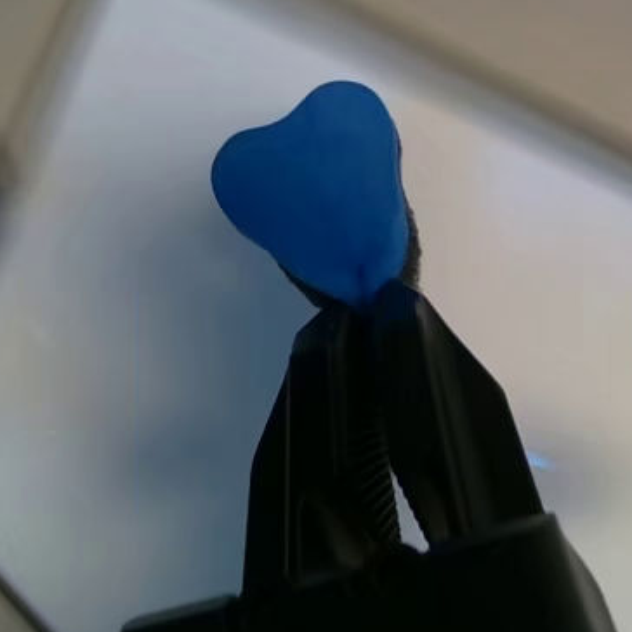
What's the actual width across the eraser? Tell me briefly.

Maybe 3.1 centimeters.

